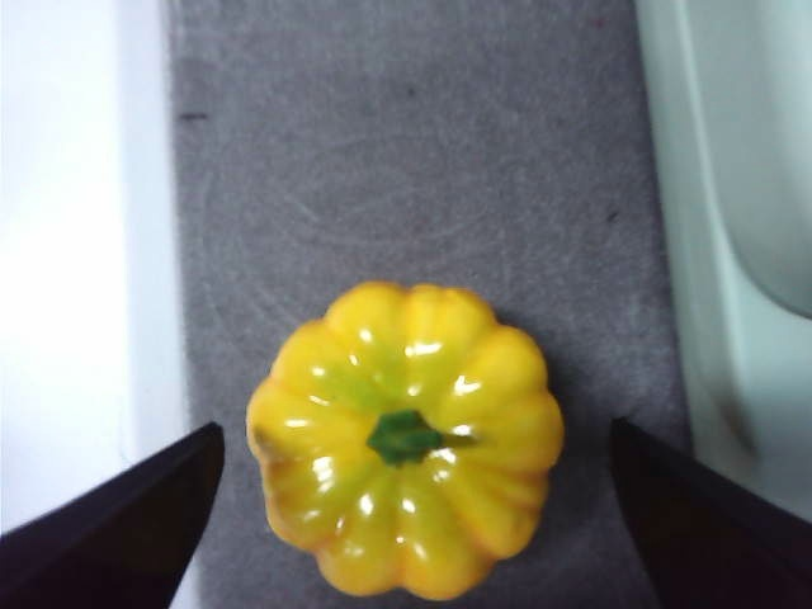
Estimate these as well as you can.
Input: What is the Euclidean distance from the gripper fingertips to the pumpkin at pixel x=406, y=438?
Output: 6mm
